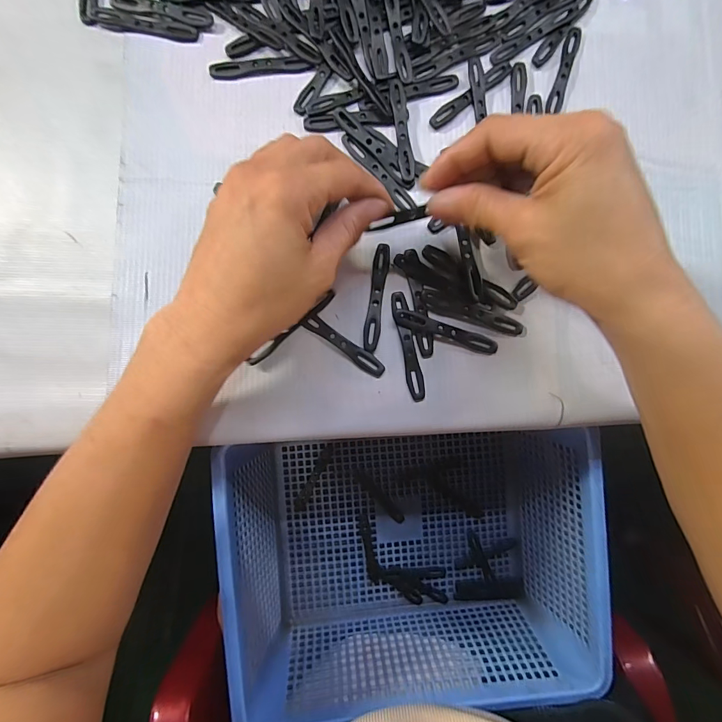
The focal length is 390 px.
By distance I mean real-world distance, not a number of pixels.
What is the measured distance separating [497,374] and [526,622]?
286 millimetres

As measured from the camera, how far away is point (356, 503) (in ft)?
1.31

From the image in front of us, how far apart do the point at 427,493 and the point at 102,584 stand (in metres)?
0.29

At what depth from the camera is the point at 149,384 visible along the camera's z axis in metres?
0.17

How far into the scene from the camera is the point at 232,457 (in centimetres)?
30.6

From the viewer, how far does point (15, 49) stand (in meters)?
0.25

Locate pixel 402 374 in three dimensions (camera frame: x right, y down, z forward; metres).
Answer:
(0.027, 0.009, 0.246)

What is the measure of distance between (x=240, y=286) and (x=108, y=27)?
0.775ft

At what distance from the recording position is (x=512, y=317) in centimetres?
25.2

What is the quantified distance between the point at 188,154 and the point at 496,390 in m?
0.25

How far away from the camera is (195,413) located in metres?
0.19

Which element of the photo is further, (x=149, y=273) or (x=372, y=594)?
(x=372, y=594)

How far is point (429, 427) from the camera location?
9.66 inches

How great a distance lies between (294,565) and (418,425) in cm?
24.6

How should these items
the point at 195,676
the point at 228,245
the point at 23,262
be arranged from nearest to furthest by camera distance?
the point at 228,245
the point at 23,262
the point at 195,676

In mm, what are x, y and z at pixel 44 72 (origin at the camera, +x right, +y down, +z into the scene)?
(-207, -189, 254)

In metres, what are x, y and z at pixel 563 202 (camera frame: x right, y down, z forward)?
(0.084, -0.066, 0.161)

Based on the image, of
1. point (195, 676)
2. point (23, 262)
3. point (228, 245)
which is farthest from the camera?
point (195, 676)

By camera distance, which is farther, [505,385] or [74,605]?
[505,385]

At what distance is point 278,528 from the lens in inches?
15.35

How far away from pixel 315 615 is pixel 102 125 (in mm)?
453

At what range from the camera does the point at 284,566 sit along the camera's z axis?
15.40 inches

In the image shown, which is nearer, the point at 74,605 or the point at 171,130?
the point at 74,605
